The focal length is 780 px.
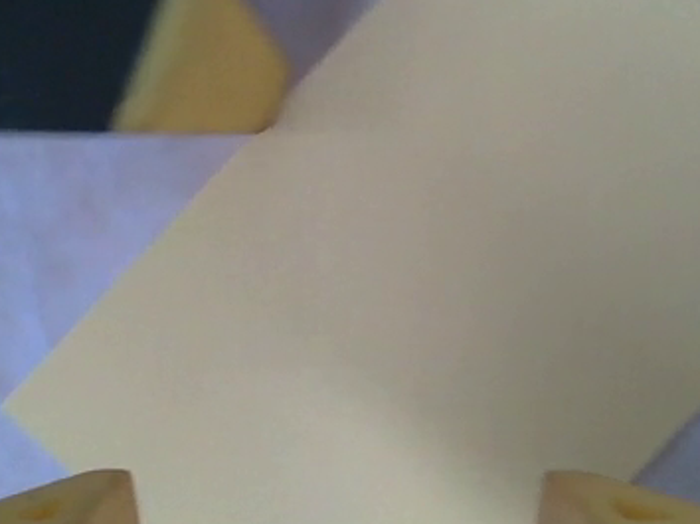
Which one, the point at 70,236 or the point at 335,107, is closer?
the point at 335,107

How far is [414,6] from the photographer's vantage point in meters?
0.170

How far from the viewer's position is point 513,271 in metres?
0.154

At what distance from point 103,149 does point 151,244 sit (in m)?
0.032

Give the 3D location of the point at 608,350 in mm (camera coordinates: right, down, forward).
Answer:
(47, 16, 145)

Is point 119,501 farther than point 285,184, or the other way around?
point 285,184

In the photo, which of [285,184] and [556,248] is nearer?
[556,248]

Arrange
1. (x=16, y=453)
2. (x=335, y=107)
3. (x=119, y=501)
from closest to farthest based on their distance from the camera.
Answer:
(x=119, y=501) < (x=335, y=107) < (x=16, y=453)

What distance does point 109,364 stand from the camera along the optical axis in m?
0.195

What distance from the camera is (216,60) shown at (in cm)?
14.2

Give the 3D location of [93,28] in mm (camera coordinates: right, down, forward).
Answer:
(-42, -38, 124)

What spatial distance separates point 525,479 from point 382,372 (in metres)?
0.035

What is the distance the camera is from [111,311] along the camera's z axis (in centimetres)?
19.7

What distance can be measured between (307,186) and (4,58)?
7.4 cm

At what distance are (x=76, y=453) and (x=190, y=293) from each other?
0.169 ft

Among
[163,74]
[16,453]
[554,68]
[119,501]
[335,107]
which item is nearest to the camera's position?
[119,501]

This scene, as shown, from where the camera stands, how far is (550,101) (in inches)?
6.10

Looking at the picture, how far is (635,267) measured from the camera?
145 millimetres

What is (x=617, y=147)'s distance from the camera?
0.487ft

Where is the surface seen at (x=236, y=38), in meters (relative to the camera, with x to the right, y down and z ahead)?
(-0.021, -0.042, 0.144)

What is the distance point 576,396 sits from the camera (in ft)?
0.481

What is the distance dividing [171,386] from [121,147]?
2.52 inches
